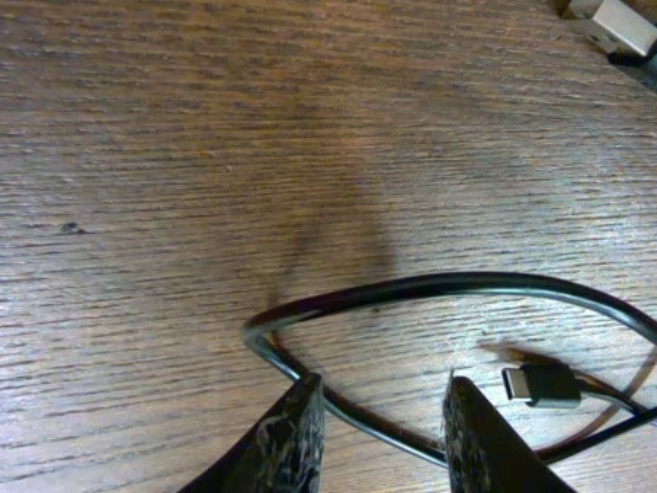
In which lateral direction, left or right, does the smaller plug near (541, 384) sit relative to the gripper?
right
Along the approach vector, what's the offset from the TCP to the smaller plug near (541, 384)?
0.022 m
